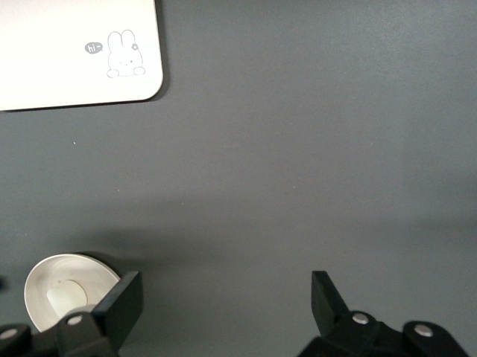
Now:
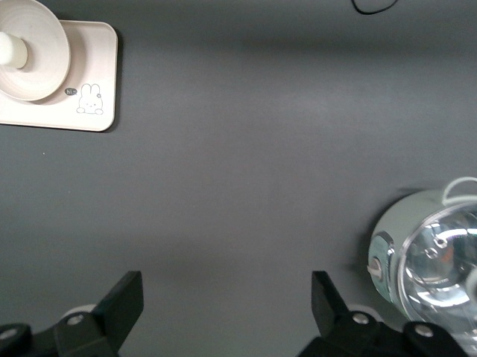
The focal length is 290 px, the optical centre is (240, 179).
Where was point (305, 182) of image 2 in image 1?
[459, 130]
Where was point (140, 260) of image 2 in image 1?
[228, 266]
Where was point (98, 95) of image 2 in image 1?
[134, 46]
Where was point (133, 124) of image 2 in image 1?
[192, 81]
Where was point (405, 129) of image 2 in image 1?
out of view
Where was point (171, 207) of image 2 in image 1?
[263, 192]
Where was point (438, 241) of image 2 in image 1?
out of view
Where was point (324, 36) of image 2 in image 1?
out of view
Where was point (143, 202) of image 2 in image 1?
[222, 190]
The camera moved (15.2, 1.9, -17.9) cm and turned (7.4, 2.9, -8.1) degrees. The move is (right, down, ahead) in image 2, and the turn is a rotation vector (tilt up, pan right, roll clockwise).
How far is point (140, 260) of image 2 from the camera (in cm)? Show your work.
Match in image 1: (228, 266)
Lens distortion: small
Without the rotation = (228, 266) rotated by (-7.4, -2.9, 8.1) degrees = (197, 305)
Disparity in x = 197 - 140 = 57 px
Pixels from centre = 197 - 240 = -43 px
Depth = (focal length * move right - pixels from centre * move ahead) / disparity = (290 * 15.2 - (-43) * (-17.9)) / 57 = (4408 - 769.7) / 57 = 3638.3 / 57 = 63.8 cm
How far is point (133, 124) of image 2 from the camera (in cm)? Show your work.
Match in image 1: (192, 81)
Lens distortion: small
Without the rotation = (192, 81) rotated by (-7.4, -2.9, 8.1) degrees = (190, 114)
Disparity in x = 190 - 133 = 57 px
Pixels from centre = 190 - 240 = -50 px
Depth = (focal length * move right - pixels from centre * move ahead) / disparity = (290 * 15.2 - (-50) * (-17.9)) / 57 = (4408 - 895) / 57 = 3513 / 57 = 61.6 cm
